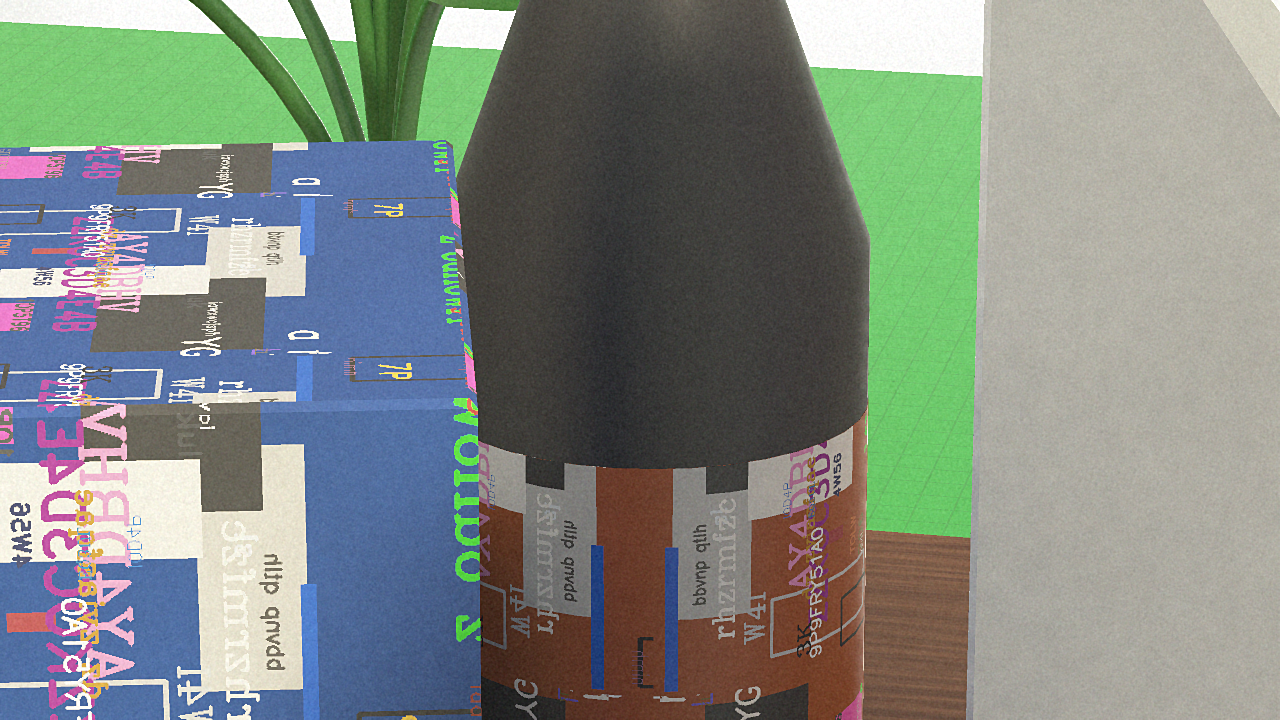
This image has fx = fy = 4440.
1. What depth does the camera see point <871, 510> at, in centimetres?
365.4
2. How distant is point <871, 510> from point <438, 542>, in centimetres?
324.5
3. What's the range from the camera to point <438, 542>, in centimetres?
41.8
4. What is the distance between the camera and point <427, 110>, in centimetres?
485.8
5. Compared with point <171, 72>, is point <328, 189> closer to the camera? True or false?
True
